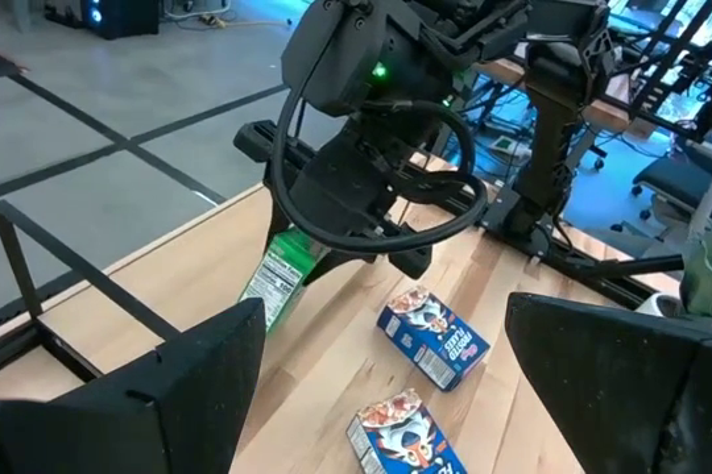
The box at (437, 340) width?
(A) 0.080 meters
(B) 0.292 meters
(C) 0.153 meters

A

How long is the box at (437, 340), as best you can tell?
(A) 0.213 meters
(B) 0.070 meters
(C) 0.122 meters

C

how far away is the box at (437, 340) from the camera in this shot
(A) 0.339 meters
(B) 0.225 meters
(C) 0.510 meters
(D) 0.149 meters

C

